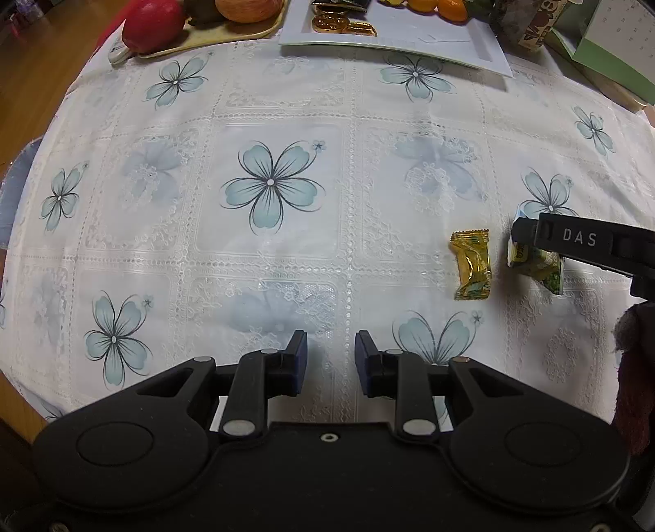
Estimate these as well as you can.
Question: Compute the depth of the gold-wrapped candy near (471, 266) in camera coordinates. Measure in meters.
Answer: Approximately 0.200 meters.

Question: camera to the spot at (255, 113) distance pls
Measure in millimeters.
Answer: Approximately 242 millimeters.

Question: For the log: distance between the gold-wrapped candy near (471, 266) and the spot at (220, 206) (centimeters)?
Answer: Approximately 19.3 centimeters.

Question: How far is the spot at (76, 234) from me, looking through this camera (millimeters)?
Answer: Approximately 220 millimeters.

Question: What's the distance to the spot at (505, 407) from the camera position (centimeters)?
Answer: Approximately 6.1 centimeters.

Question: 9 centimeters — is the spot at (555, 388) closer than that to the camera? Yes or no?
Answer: No.

